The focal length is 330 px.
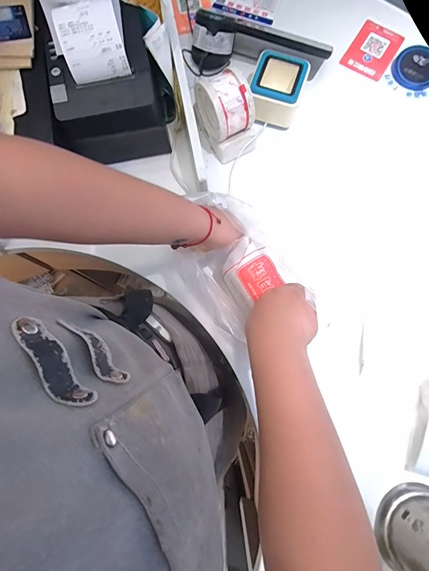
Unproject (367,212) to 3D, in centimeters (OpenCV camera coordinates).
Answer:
(27.7, -13.3, 58.7)

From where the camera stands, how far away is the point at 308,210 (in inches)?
23.79

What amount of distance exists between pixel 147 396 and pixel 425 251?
54.8 centimetres

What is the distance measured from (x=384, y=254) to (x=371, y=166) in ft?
0.526

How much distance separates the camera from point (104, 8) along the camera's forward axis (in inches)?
16.56

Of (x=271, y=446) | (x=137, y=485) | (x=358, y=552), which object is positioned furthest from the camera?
(x=271, y=446)

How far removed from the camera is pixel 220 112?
47.7 centimetres

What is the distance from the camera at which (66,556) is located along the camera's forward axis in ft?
0.396

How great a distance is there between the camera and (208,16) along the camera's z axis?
539 mm

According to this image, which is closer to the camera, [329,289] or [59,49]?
[59,49]

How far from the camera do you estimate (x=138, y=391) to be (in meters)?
0.214

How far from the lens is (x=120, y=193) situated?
286 mm

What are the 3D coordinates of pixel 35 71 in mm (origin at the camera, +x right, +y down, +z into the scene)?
(-260, -312, 472)

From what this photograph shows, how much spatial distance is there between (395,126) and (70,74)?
53.4 cm

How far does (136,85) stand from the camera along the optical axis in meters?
0.456

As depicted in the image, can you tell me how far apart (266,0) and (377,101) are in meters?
0.290

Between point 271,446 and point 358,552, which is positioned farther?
point 271,446

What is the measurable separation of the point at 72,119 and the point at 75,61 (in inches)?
2.94

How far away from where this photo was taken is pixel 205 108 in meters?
0.530

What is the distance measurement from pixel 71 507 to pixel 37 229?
20.5cm

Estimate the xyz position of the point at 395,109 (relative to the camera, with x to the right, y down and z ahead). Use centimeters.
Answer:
(31.8, -31.0, 57.3)

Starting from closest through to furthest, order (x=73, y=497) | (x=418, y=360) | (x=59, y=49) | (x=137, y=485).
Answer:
(x=73, y=497) → (x=137, y=485) → (x=59, y=49) → (x=418, y=360)
